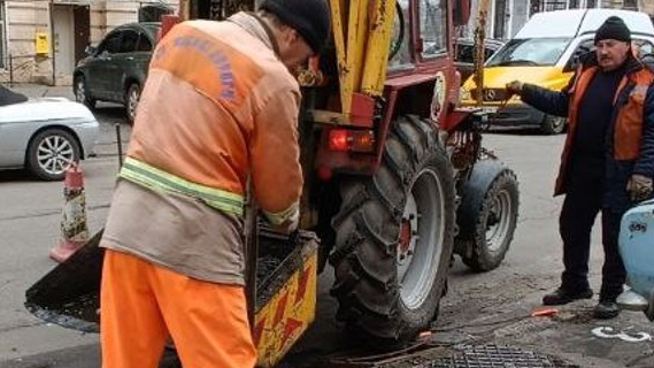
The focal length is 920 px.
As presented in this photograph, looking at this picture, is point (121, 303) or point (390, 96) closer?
point (121, 303)

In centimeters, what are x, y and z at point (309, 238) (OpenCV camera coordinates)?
(-9, 28, 458)

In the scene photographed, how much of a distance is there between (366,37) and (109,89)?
522 inches

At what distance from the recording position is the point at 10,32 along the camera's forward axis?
2237cm

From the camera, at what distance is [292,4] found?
339 cm

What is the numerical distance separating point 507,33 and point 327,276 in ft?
99.4

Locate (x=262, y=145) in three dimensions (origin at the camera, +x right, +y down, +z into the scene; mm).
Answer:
(-235, -136, 3302)

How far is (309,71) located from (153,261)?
6.78 feet

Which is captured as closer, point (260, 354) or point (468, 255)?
point (260, 354)

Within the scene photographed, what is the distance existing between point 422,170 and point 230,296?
251 cm

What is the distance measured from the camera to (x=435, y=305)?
5.89 m

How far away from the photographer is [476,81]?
7.24 m

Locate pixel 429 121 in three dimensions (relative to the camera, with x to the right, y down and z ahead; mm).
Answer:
(611, -374, 5687)

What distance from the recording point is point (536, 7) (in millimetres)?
36942

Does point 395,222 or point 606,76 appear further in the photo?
point 606,76

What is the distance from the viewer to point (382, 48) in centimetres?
497

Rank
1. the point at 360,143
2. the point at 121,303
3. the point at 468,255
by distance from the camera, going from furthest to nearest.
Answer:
the point at 468,255
the point at 360,143
the point at 121,303

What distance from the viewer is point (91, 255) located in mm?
4976

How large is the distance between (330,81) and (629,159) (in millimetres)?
2178

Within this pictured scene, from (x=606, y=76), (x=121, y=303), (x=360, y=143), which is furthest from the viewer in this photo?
(x=606, y=76)

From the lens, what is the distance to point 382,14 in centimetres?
498

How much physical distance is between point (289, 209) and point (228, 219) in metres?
0.34

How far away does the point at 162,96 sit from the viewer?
3287 millimetres
